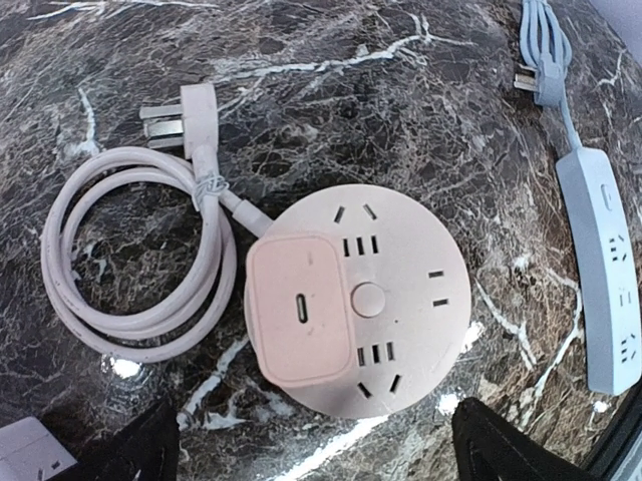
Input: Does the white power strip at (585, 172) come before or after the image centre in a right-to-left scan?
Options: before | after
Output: before
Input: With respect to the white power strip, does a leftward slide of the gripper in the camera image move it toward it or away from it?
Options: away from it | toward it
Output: away from it
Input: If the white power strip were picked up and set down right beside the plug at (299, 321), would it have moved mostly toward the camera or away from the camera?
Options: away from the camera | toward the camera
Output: toward the camera
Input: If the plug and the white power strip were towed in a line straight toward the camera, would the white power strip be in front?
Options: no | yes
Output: no
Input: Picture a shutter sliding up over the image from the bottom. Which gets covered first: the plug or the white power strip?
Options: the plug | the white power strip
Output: the plug
